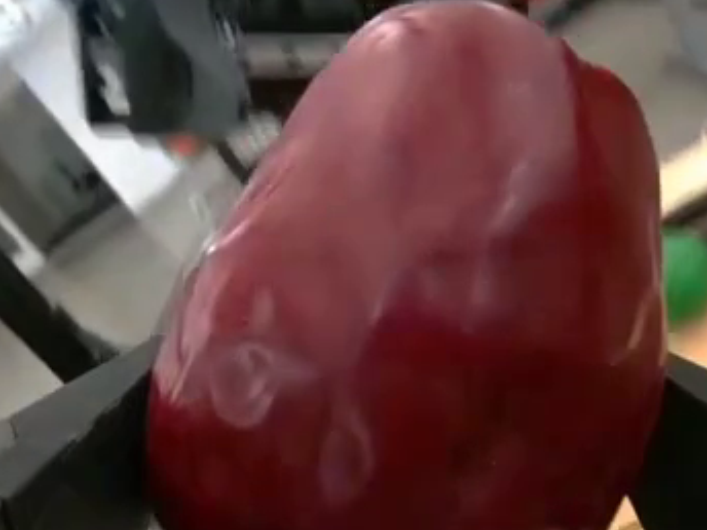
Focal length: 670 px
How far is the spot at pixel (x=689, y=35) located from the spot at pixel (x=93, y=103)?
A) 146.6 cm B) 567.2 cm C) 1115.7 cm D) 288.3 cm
D
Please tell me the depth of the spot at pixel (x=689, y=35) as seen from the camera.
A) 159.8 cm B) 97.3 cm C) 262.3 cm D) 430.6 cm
C
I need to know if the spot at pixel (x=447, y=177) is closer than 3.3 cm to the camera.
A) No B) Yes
A
